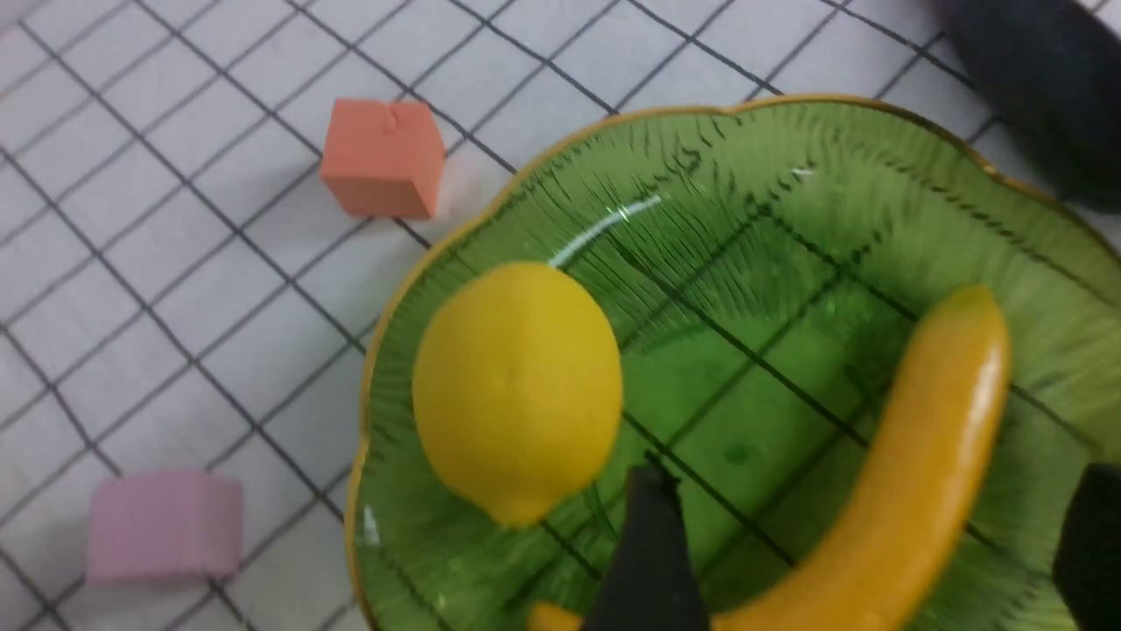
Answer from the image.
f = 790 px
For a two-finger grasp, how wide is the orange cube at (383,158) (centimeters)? Around 4.6 cm across.
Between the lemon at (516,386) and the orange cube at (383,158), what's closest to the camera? The lemon is the nearer one.
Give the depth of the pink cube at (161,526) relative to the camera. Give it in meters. I'd estimate 0.254 m.
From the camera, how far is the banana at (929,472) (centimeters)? 22.7 cm, roughly.
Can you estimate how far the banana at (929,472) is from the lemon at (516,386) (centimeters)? Approximately 12.1 cm.
